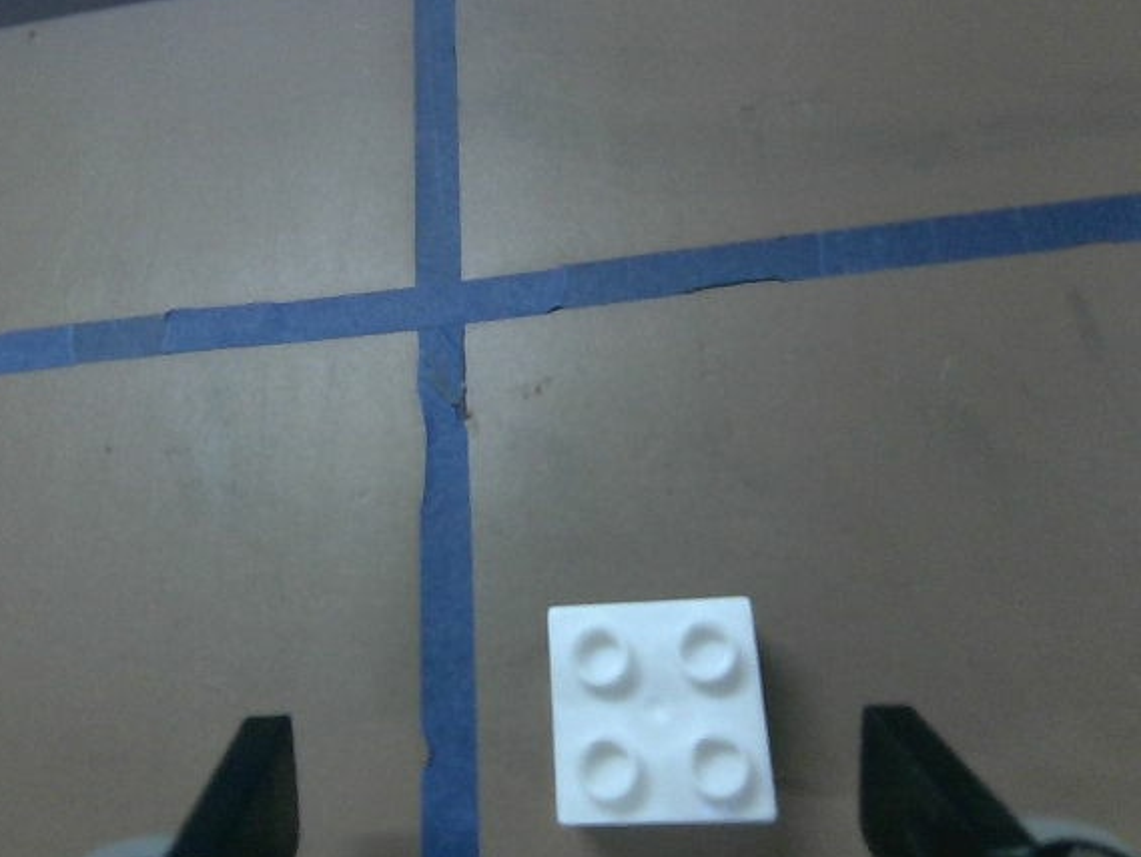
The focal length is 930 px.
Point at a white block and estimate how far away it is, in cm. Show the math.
Pixel: (662, 741)
Endpoints: (656, 603), (667, 821)
Span in pixels = sqrt((667 - 656)^2 + (821 - 603)^2) = 218 px
True span ≈ 3.1 cm
Depth = focal length * true span / span in pixels = 930 * 3.1 / 218 = 13.2 cm
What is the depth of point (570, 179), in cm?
19.9
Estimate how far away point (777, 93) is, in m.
0.197
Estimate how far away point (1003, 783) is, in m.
0.145
